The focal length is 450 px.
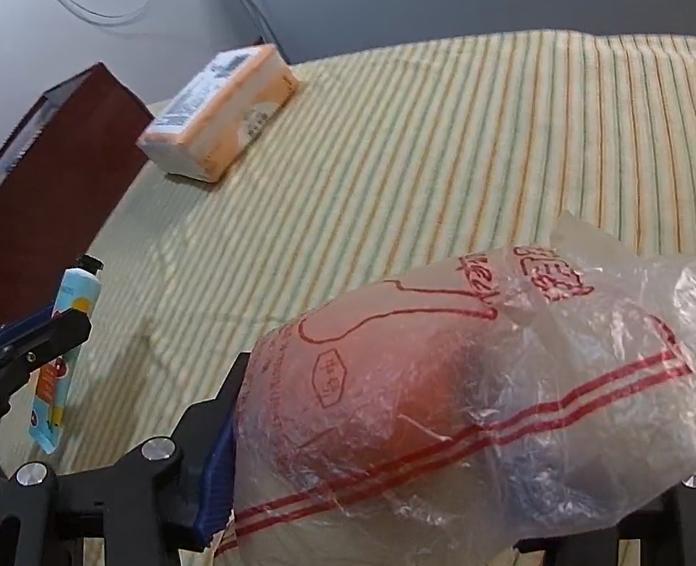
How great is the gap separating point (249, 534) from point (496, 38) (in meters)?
0.302

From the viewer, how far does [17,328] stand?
20.2cm

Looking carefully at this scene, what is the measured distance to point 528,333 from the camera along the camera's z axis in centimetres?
7.6

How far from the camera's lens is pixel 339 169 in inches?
9.89

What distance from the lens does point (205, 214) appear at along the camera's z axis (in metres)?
0.288

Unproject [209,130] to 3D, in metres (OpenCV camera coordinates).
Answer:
(-0.094, -0.100, 0.279)

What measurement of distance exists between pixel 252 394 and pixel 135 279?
23.5 cm

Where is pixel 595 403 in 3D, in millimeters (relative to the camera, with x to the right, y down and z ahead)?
(40, 20, 63)

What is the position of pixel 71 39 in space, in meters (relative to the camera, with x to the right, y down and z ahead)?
(-0.373, -0.312, 0.449)

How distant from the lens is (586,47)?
220mm

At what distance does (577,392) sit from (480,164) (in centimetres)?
16.7

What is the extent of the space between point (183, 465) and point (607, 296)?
0.290ft

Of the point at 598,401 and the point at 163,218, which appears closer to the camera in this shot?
the point at 598,401

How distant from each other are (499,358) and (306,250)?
16.5 cm

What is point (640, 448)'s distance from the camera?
5.7 centimetres

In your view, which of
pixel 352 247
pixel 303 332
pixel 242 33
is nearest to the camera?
pixel 303 332

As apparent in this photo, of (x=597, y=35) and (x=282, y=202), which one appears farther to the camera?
(x=597, y=35)

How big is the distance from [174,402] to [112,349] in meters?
0.079

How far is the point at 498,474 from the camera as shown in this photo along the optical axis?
0.067 metres

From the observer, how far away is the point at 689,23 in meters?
0.413

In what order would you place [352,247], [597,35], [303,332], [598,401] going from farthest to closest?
[597,35]
[352,247]
[303,332]
[598,401]

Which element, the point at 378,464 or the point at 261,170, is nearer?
the point at 378,464

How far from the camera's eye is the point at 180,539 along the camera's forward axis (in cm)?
6.7
